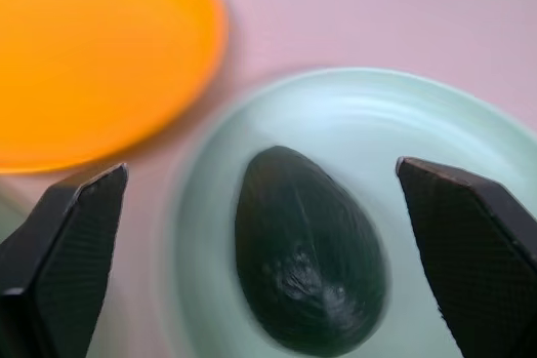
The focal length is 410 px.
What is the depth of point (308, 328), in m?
0.13
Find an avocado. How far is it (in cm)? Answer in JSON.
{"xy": [310, 255], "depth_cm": 13.2}
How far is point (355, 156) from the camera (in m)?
0.20
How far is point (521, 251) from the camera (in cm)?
6.2
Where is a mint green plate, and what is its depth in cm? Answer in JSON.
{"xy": [434, 147], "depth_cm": 20.3}
